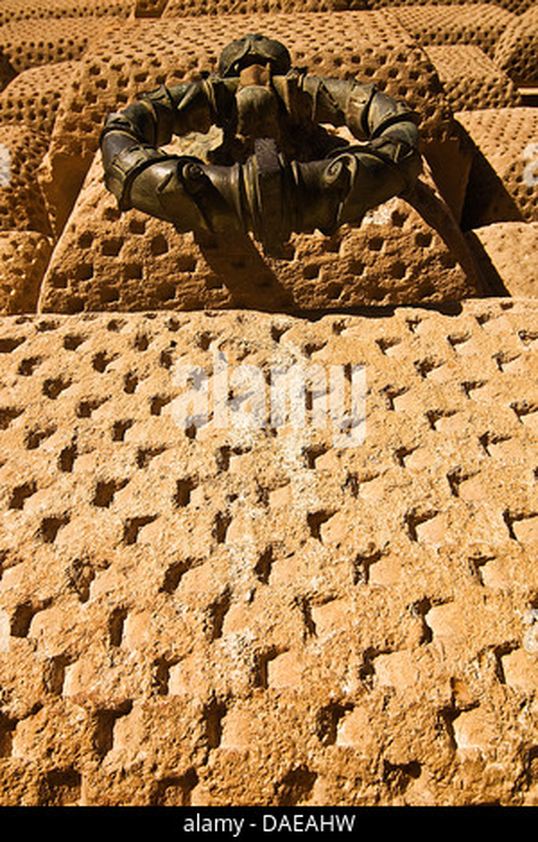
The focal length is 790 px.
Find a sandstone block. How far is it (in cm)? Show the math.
Position in the image: (241, 266)
Opposite edges: (51, 262), (470, 262)
Size in pixels = 470 - 51 = 419 px
Real size: about 75.0 cm
Distance = focal length * real size / size in pixels = 790 * 75.0 / 419 = 141.4 cm
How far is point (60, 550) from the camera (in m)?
1.038
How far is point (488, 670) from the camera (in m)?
0.947
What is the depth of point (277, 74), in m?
1.403
